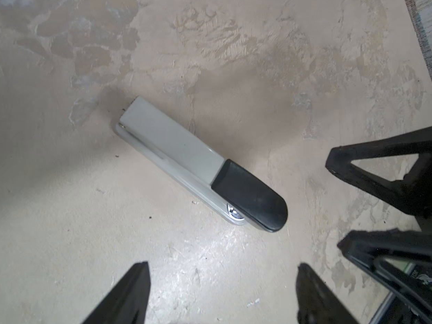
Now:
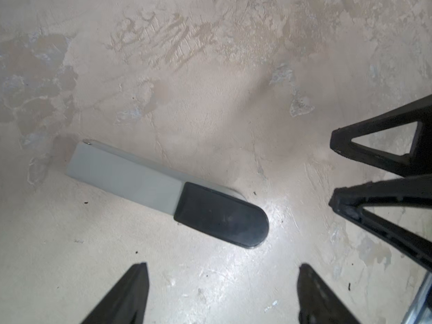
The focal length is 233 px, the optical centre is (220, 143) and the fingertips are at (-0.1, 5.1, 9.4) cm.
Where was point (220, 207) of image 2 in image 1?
[253, 188]
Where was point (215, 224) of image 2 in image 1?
[247, 201]
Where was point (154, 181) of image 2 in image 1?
[200, 150]
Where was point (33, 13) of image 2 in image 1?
out of view
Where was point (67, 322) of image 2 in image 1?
[68, 269]
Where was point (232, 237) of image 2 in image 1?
[258, 216]
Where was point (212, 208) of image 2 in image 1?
[246, 187]
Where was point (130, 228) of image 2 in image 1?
[150, 192]
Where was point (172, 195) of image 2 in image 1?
[213, 167]
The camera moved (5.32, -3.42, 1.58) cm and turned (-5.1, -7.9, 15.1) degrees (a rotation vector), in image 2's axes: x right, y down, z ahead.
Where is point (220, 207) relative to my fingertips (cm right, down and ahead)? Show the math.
Same point in image 1: (253, 188)
Lens distortion: small
Corrected for the turn = (253, 188) rotated by (5.1, 7.9, -15.1) degrees = (294, 154)
Shift in x = 294 − 220 = 74 px
Pixels from centre = 294 − 220 = 74 px
Depth = (focal length × move right − pixels from centre × move ahead) ÷ shift = (233 × 5.32 − 74 × 1.58) ÷ 74 = (1239.56 − 116.92) ÷ 74 = 1122.64 ÷ 74 = 15.2 cm
Right of the camera ≈ 0.0 cm
Down from the camera ≈ 3.9 cm
From the fingertips = (right, down, depth) − fingertips = (0.0, 3.9, 15.2) − (-0.1, 5.1, 9.4) = (0.1, -1.2, 5.8) cm
Would the fingertips close on that exact spot? no
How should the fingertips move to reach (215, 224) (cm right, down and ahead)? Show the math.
Same point in image 1: (247, 201)
Lens distortion: small
Corrected for the turn = (247, 201) rotated by (5.1, 7.9, -15.1) degrees = (291, 168)
Shift in x = 291 − 215 = 76 px
Pixels from centre = 291 − 220 = 71 px
Depth = (focal length × move right − pixels from centre × move ahead) ÷ shift = (233 × 5.32 − 71 × 1.58) ÷ 76 = (1239.56 − 112.18) ÷ 76 = 1127.38 ÷ 76 = 14.8 cm
Right of the camera ≈ -0.3 cm
Down from the camera ≈ 4.9 cm
From the fingertips = (right, down, depth) − fingertips = (-0.3, 4.9, 14.8) − (-0.1, 5.1, 9.4) = (-0.2, -0.2, 5.4) cm
Would the fingertips close on that exact spot? no
